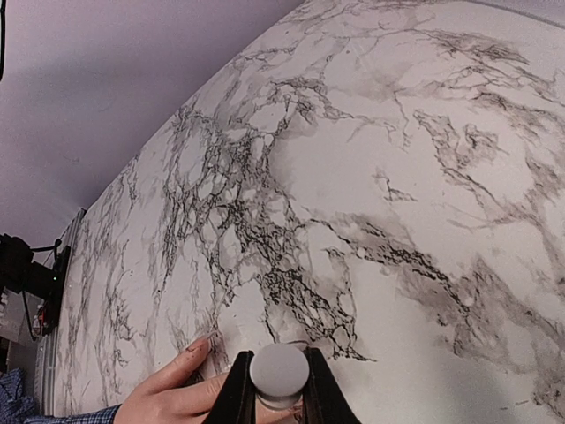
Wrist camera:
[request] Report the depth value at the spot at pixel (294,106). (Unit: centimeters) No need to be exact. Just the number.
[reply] 29
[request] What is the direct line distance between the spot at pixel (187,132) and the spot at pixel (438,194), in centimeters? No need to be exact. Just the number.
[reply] 36
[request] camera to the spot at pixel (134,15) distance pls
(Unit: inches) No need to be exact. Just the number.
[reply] 17
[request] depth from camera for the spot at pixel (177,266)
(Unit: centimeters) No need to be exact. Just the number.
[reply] 26
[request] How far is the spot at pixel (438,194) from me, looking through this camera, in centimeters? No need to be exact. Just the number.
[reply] 15
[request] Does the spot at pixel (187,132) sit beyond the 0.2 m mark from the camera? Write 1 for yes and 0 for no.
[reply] 1
